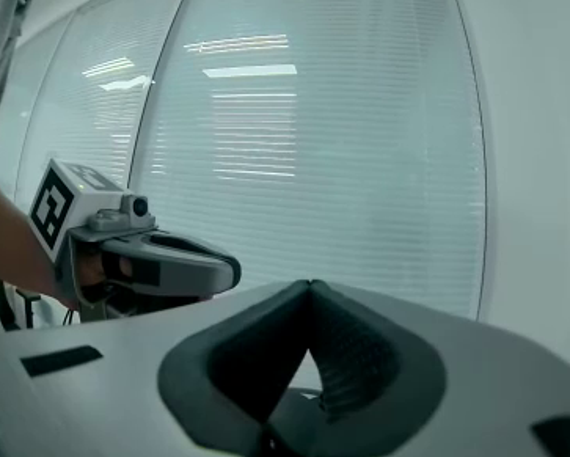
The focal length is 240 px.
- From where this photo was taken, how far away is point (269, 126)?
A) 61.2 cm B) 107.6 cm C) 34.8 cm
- A)
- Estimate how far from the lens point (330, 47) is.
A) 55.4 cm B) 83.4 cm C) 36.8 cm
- A)
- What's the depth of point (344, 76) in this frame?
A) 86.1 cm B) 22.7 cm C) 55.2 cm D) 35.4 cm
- C)
